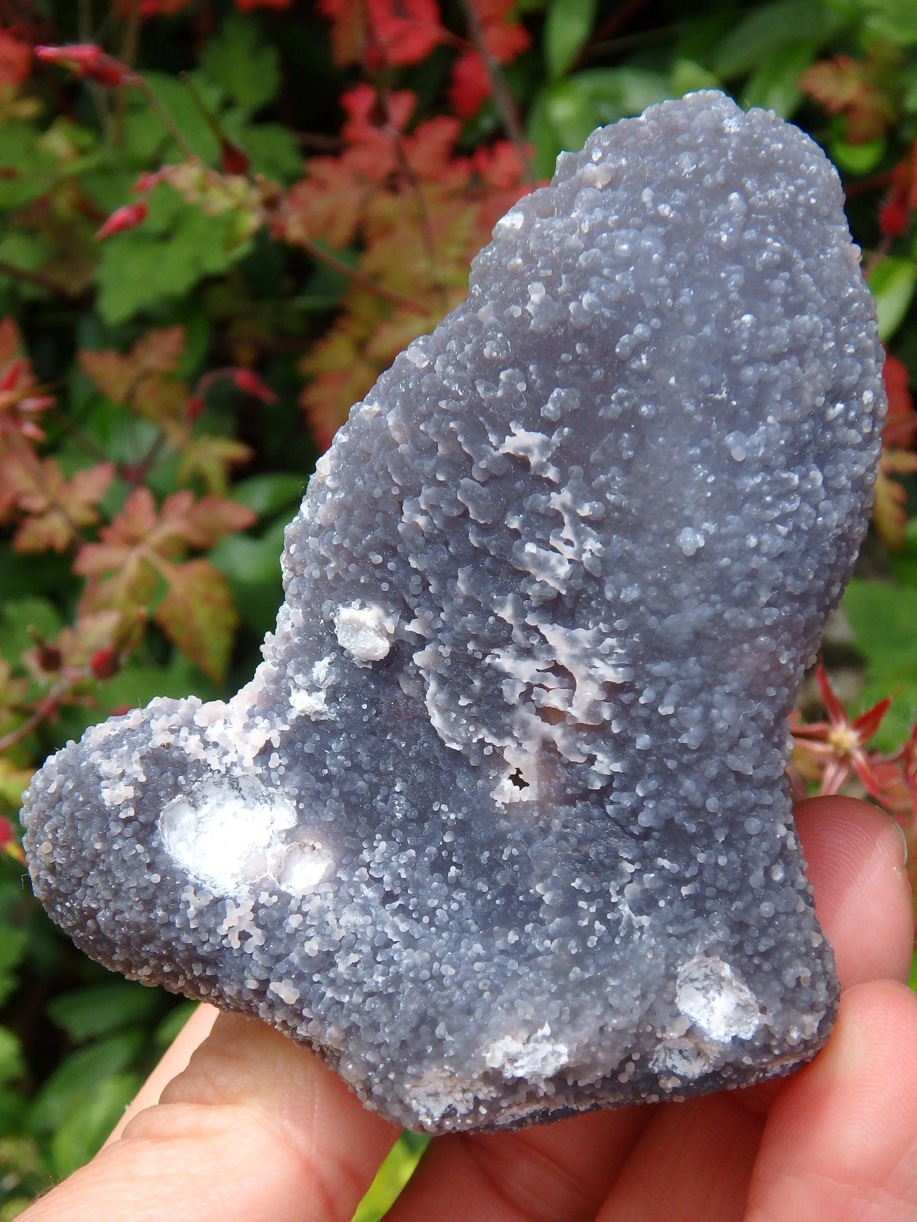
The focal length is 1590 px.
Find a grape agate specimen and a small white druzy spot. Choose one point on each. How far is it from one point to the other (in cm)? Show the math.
Grape agate specimen: at (530, 671), depth ≈ 17.9 cm
Small white druzy spot: at (241, 838), depth ≈ 18.5 cm
Offset across the image ≈ 3.9 cm
Depth offset = 18.5 - 17.9 = 0.6 cm
Distance = sqrt(offset across the image^2 + depth offset^2) = sqrt(3.9^2 + 0.6^2) = 3.9 cm
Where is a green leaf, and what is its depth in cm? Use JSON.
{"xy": [163, 257], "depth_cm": 25.6}
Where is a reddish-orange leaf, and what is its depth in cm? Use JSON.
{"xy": [200, 615], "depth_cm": 24.0}
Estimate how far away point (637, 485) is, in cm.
17.1
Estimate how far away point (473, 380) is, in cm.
17.4
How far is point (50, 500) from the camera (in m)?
0.243
